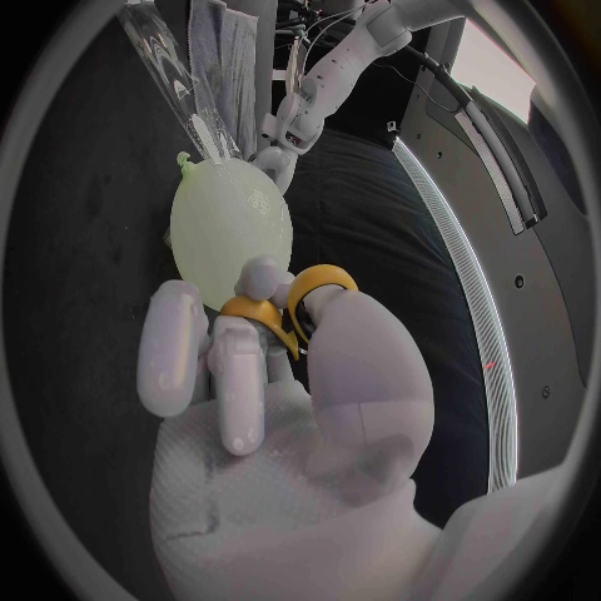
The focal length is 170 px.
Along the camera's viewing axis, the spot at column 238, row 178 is 14.8 cm out.
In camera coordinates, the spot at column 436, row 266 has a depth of 112.3 cm.
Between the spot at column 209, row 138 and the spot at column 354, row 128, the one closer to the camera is the spot at column 209, row 138.
